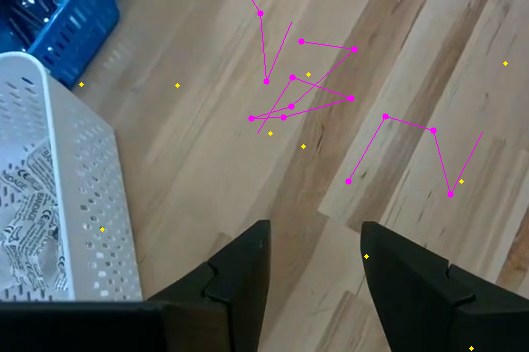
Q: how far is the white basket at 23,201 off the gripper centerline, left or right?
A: About 20.5 centimeters left, I think.
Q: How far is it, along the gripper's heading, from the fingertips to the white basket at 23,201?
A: It's 12.2 centimeters.
